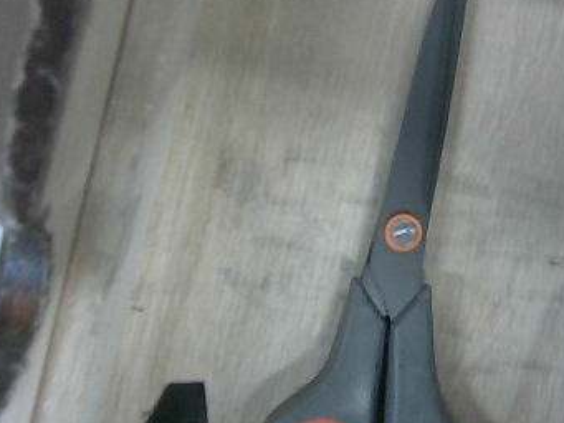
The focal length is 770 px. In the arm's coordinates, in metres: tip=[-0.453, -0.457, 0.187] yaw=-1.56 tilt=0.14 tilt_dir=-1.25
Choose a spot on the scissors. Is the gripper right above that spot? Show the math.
Scissors: at (374, 394)
Where the gripper would land: (396, 320)
Gap right in the picture ~ -0.006 m
Gap up in the picture ~ -0.021 m
Picture right, in the arm's axes = (cos(yaw), sin(yaw)) = (cos(-1.56), sin(-1.56)) = (0.011, -1.000)
Picture up, in the arm's axes = (-sin(yaw), cos(yaw)) = (1.000, 0.011)
Move = gap right * picture right + gap up * picture up = -0.006 * (0.011, -1.000) + (-0.021) * (1.000, 0.011) = (-0.021, 0.006) m
Target = tip + move = (-0.453, -0.457) + (-0.021, 0.006) = (-0.474, -0.451) m
Length of the move = sqrt((-0.021)**2 + 0.006**2) = 0.022 m
Lined up (within 0.02 m)? 0.022 >= 0.02, so no
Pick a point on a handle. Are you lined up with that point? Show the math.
Handle: at (341, 400)
Where the gripper would land: (396, 320)
Gap right in the picture ~ -0.015 m
Gap up in the picture ~ -0.022 m
Picture right, in the arm's axes = (cos(yaw), sin(yaw)) = (cos(-1.56), sin(-1.56)) = (0.011, -1.000)
Picture up, in the arm's axes = (-sin(yaw), cos(yaw)) = (1.000, 0.011)
Move = gap right * picture right + gap up * picture up = -0.015 * (0.011, -1.000) + (-0.022) * (1.000, 0.011) = (-0.022, 0.015) m
Target = tip + move = (-0.453, -0.457) + (-0.022, 0.015) = (-0.475, -0.442) m
Length of the move = sqrt((-0.022)**2 + 0.015**2) = 0.027 m
Lined up (within 0.02 m)? 0.027 >= 0.02, so no
